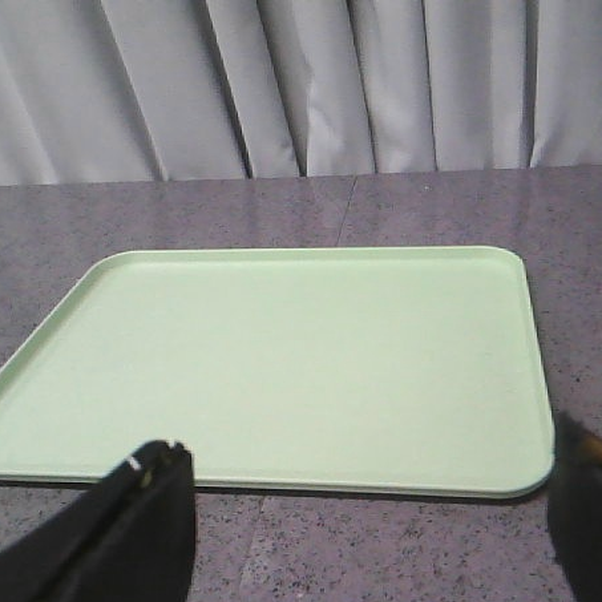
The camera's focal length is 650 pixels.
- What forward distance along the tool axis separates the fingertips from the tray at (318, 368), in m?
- 0.311 meters from the fingertips.
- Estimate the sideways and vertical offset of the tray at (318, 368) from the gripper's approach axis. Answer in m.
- Go 0.030 meters to the left and 0.131 meters down.
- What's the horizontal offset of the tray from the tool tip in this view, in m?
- From here, 0.030 meters to the left.
